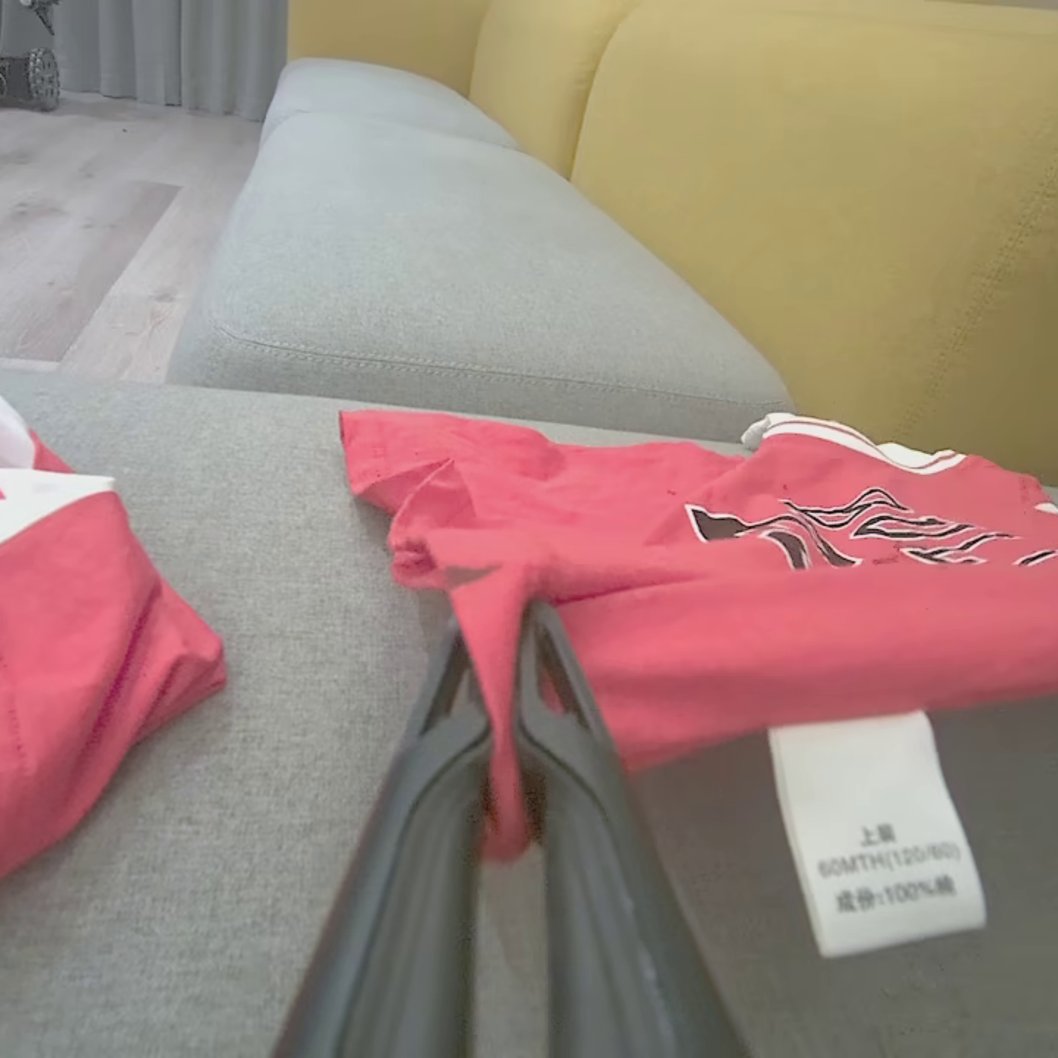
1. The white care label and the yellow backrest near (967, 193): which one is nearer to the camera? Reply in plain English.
That would be the white care label.
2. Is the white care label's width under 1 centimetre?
No
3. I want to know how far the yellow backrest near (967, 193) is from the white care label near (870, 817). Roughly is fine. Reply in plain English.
~65 centimetres
